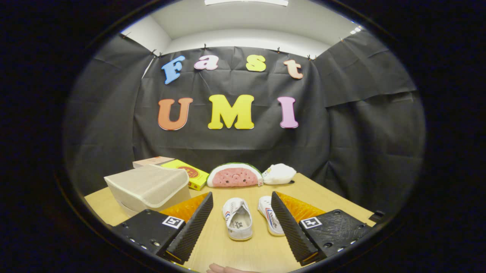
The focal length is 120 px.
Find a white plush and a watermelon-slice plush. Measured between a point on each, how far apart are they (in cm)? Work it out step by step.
White plush: at (279, 173), depth ~ 60.2 cm
Watermelon-slice plush: at (234, 176), depth ~ 58.3 cm
Gap across the image ~ 23.0 cm
Depth gap = 60.2 - 58.3 = 1.9 cm
Distance = sqrt(gap across the image**2 + depth gap**2) = sqrt(23.0**2 + 1.9**2) = 23.1 cm
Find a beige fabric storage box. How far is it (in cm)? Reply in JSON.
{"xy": [149, 187], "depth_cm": 21.6}
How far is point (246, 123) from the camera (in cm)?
94.4
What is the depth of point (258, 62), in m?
0.97
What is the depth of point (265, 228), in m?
0.25
